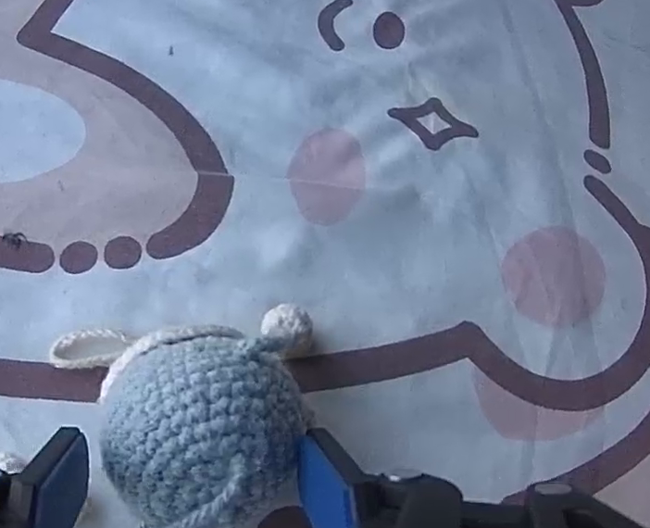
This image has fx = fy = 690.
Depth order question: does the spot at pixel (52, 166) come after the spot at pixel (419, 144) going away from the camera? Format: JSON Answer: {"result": false}
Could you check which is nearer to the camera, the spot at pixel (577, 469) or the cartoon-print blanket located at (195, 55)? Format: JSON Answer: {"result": "spot at pixel (577, 469)"}
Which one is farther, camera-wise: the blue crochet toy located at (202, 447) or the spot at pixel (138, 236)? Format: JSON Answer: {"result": "spot at pixel (138, 236)"}
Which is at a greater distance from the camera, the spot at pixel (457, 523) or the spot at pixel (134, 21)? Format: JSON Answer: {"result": "spot at pixel (134, 21)"}
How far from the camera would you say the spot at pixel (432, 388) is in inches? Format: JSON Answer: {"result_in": 8.8}
